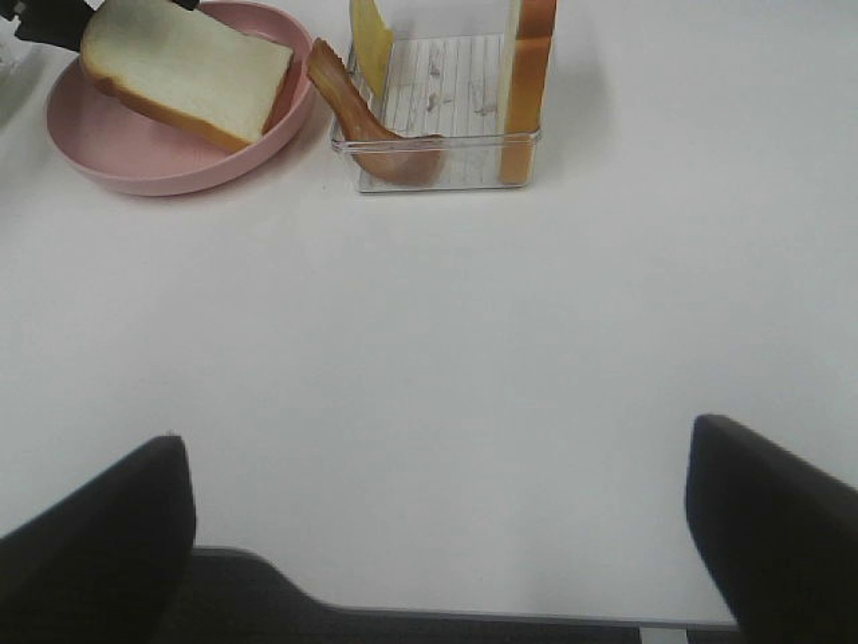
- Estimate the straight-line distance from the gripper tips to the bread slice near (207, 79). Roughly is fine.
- 0.43 meters in a straight line.
